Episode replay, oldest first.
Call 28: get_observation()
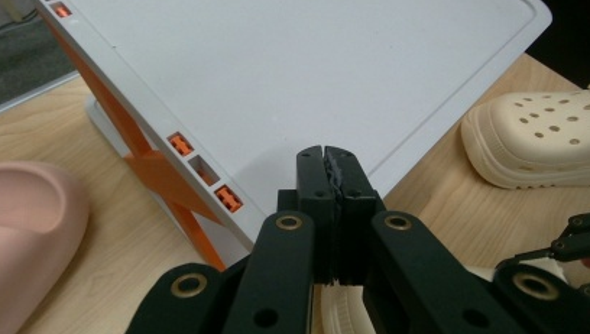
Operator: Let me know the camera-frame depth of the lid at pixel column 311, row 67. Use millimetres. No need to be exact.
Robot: That's 141 millimetres.
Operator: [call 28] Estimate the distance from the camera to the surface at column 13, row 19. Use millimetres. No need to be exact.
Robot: Close to 1197 millimetres.
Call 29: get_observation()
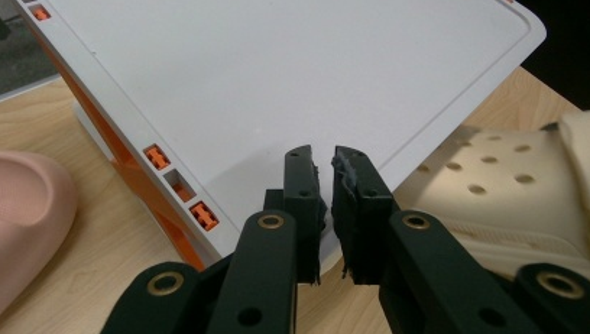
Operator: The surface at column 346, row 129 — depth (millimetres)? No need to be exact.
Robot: The camera is 118 millimetres from the surface at column 346, row 129.
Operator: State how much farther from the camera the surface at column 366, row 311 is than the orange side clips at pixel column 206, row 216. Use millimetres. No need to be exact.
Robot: The surface at column 366, row 311 is farther by 175 millimetres.
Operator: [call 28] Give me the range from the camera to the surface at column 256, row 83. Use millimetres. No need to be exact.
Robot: 128 millimetres.
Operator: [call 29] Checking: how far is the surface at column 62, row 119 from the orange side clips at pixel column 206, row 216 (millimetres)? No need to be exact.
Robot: That's roughly 287 millimetres.
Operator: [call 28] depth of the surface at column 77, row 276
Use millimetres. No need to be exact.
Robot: Close to 232 millimetres.
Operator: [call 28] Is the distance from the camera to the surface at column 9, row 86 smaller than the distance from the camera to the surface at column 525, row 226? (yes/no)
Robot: no
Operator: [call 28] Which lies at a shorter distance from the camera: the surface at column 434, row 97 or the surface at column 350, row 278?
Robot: That's the surface at column 350, row 278.
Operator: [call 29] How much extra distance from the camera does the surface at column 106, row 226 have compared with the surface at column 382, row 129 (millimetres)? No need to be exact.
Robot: Looks like 131 millimetres.
